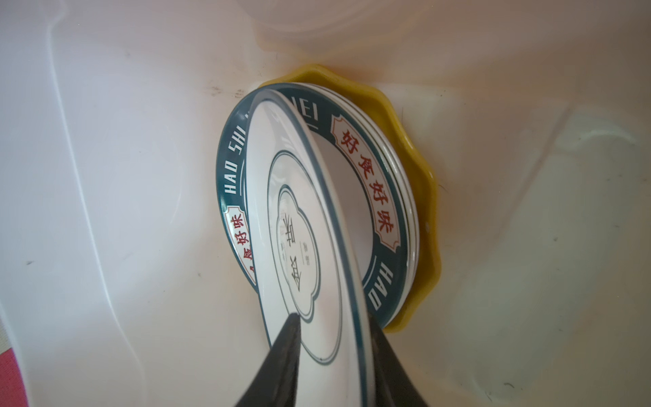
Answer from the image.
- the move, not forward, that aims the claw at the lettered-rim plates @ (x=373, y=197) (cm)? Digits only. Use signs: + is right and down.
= [+2.6, -2.9]
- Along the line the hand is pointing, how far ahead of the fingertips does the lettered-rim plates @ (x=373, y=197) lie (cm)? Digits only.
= 5.1
